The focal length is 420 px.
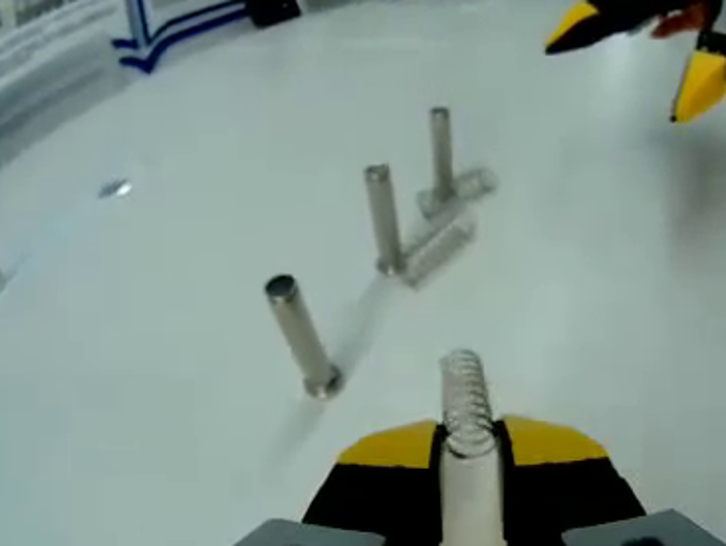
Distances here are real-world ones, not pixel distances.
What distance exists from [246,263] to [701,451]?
248 mm

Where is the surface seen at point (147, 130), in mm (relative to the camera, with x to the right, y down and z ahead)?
(-303, -178, 499)

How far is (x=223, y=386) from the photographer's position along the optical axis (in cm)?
18.4

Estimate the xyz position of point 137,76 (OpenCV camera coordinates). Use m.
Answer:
(-1.216, -0.927, 1.776)

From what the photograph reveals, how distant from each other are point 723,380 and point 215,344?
0.779ft

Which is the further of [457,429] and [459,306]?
[459,306]

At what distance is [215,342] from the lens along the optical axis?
205mm

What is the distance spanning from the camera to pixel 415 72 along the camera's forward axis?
0.480m

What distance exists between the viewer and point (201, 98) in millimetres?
566

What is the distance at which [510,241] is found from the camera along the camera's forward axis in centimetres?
22.0

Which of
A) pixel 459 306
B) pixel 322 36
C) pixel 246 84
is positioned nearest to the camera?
pixel 459 306

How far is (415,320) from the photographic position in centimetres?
19.4

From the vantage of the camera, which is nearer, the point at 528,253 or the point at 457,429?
the point at 457,429

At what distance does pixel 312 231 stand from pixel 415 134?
5.67 inches

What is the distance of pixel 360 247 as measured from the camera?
23.9 centimetres

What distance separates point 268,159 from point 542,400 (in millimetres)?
289

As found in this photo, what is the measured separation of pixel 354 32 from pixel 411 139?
0.588 meters

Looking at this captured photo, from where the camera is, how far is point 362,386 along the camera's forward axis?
0.567 feet

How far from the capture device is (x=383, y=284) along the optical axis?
0.703 ft

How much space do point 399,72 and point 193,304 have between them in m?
0.404

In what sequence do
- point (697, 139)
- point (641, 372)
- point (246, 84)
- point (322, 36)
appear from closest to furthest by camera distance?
1. point (641, 372)
2. point (697, 139)
3. point (246, 84)
4. point (322, 36)

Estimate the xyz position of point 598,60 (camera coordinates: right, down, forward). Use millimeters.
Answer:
(317, -295, 463)

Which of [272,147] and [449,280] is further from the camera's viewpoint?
[272,147]
